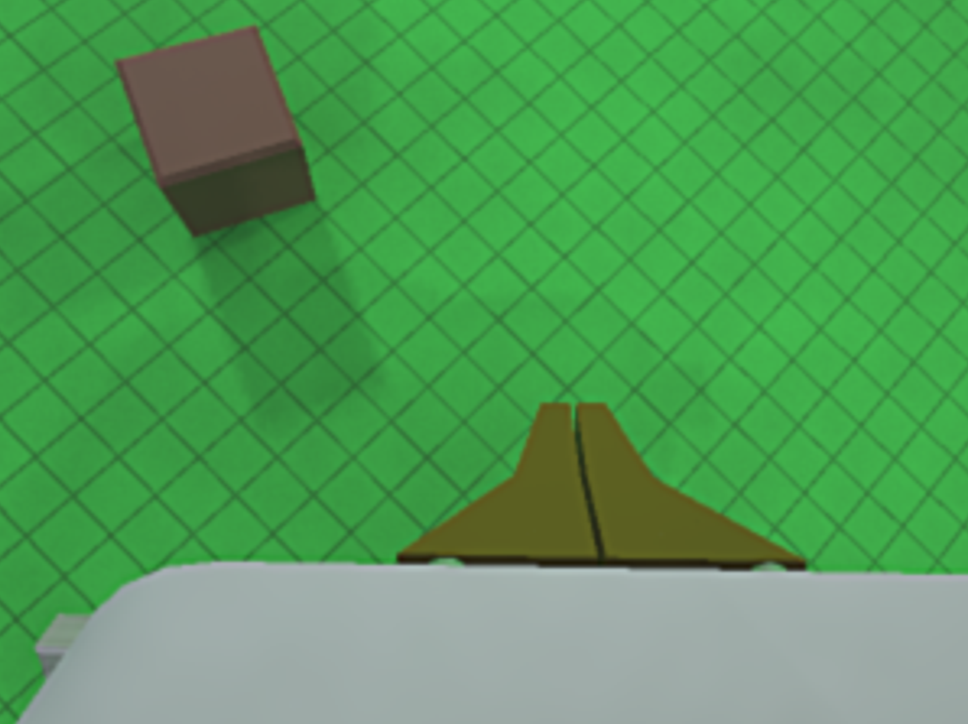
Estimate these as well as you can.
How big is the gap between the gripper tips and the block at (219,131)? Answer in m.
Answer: approximately 0.090 m
